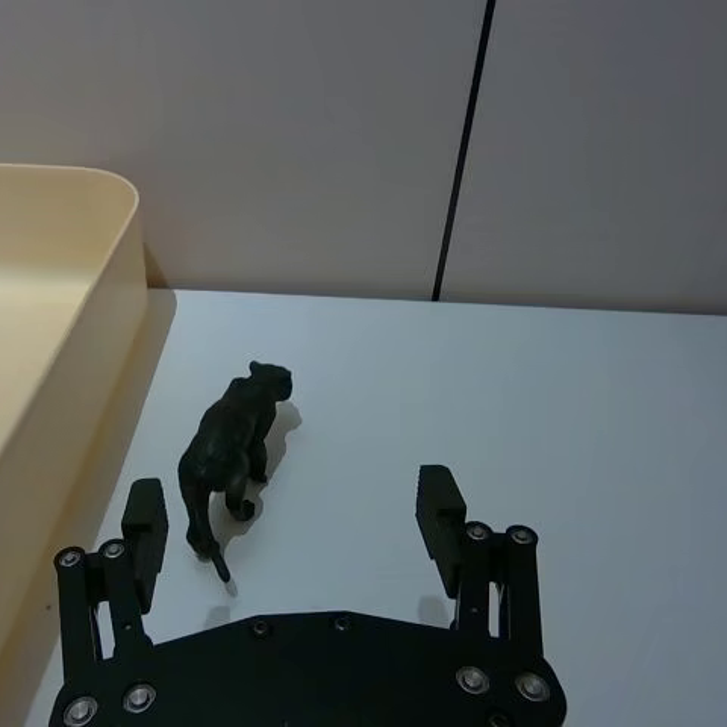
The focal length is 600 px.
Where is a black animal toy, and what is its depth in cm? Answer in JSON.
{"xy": [229, 446], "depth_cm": 24.6}
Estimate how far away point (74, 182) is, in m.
0.355
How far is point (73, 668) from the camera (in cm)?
12.5
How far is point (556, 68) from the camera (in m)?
0.309
